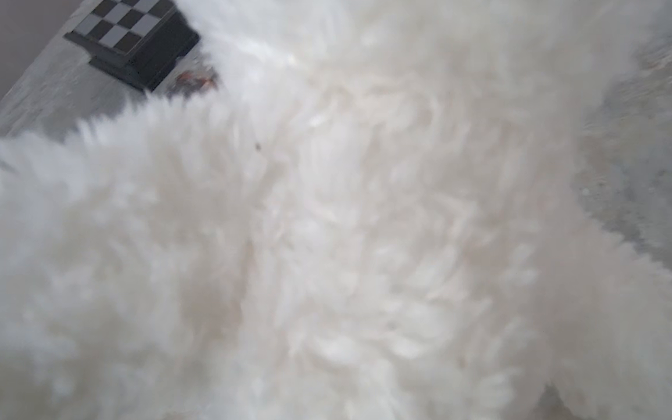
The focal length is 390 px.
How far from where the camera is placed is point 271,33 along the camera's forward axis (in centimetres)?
7.1

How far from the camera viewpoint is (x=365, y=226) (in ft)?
0.206

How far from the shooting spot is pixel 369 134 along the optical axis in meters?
0.067

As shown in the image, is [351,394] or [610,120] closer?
[351,394]

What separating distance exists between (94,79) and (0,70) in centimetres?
19.7

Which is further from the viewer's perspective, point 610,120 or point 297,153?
point 610,120

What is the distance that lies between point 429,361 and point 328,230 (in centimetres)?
2.5

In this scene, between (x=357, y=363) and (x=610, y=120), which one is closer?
(x=357, y=363)

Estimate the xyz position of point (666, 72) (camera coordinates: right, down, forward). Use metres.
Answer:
(0.276, -0.105, 0.327)

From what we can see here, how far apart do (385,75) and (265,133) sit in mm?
23

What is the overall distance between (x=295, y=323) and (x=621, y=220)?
1.000 ft

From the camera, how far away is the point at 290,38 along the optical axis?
70 mm

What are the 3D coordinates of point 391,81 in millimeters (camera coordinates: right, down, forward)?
(9, -20, 68)

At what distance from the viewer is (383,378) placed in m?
0.057

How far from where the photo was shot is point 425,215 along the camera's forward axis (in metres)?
0.062

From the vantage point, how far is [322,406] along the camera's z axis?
58mm

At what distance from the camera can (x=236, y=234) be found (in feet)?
0.228

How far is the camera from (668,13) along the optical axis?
0.357m

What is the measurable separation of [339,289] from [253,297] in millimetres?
16

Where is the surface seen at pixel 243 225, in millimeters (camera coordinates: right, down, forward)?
(-16, 3, 70)

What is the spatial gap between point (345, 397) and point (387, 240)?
24 mm
